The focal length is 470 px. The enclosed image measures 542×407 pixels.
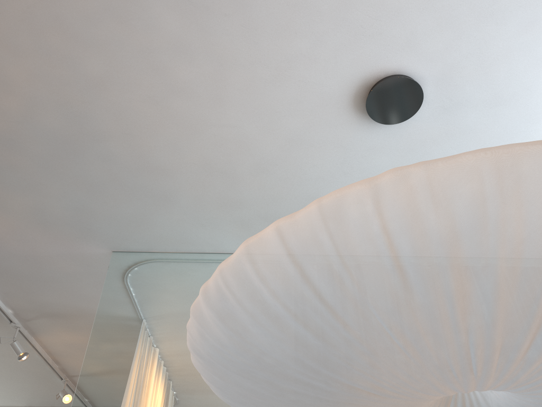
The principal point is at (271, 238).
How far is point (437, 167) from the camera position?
2.40ft

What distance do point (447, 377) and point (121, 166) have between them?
1.88 meters

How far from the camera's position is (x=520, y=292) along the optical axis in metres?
0.78

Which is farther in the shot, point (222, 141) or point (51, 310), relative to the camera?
point (51, 310)

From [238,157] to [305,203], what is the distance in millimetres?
472

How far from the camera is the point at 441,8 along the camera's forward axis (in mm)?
1704

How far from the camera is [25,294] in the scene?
3.31 meters

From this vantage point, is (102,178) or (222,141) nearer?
(222,141)

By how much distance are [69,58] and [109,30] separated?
0.23 metres

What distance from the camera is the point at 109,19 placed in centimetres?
174

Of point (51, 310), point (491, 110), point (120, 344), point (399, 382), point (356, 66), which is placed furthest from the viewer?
point (51, 310)

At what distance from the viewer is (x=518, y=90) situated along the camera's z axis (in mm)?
1971

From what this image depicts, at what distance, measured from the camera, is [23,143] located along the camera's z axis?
87.4 inches

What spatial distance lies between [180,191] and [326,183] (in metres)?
0.77

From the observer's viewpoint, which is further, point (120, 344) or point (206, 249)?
point (206, 249)

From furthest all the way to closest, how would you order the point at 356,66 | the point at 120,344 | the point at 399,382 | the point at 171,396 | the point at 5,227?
the point at 5,227
the point at 120,344
the point at 171,396
the point at 356,66
the point at 399,382

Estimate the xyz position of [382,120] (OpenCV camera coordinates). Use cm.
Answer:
(49, -52, 206)

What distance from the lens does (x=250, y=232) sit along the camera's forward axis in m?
2.74

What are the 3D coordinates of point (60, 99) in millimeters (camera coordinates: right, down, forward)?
(-913, -601, 2027)

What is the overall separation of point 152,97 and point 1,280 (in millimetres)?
1960

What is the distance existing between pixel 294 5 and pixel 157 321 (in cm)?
175

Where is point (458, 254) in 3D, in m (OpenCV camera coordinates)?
(0.30, 0.02, 0.75)

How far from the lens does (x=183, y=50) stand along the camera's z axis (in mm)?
1839
